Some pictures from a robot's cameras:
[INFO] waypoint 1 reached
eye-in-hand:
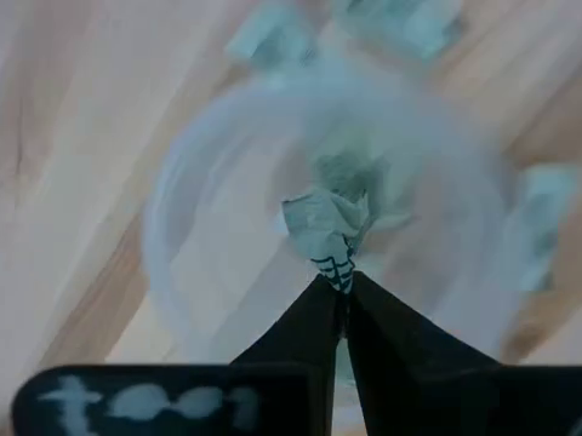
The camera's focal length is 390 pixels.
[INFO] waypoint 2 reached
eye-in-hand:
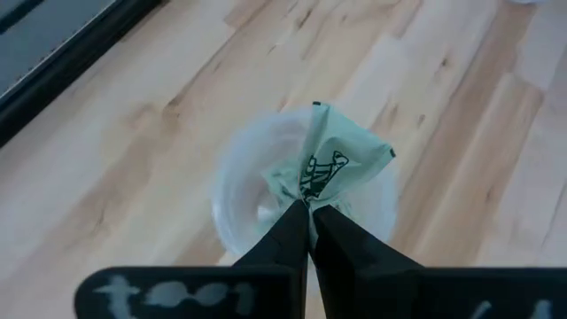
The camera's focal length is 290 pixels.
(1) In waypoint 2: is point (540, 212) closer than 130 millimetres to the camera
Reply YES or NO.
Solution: NO
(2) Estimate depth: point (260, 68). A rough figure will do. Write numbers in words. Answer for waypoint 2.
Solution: Two hundred eighty-nine millimetres
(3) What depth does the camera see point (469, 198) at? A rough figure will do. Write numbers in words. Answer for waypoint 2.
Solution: Two hundred fifty-one millimetres
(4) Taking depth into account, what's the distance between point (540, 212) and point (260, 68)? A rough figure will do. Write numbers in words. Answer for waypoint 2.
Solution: Two hundred eighty-seven millimetres
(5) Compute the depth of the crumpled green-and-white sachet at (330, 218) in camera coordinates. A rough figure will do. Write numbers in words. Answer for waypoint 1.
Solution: One hundred six millimetres
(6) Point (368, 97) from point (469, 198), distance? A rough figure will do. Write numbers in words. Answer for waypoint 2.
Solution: One hundred twenty-nine millimetres
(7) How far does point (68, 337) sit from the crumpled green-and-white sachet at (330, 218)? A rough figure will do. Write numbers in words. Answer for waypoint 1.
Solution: Two hundred eighteen millimetres
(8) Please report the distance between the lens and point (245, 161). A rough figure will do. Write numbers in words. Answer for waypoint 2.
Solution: One hundred seventy-five millimetres
